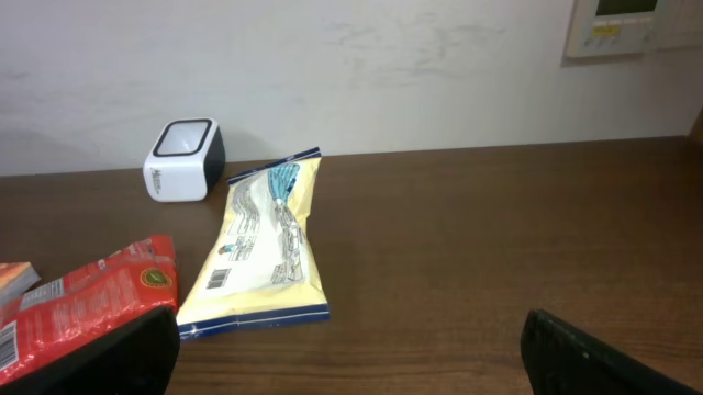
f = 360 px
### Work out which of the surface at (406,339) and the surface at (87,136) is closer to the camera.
the surface at (406,339)

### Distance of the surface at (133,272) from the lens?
331 mm

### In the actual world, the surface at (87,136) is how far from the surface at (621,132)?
942 mm

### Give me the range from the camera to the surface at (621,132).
620 mm

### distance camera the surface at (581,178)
509 mm

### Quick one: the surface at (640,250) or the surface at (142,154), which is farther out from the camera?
the surface at (142,154)

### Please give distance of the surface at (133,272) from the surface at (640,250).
506 mm

